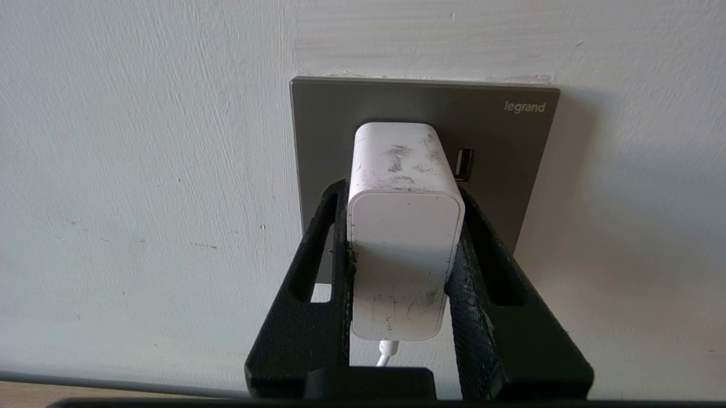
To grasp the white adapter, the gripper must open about 2.9cm.
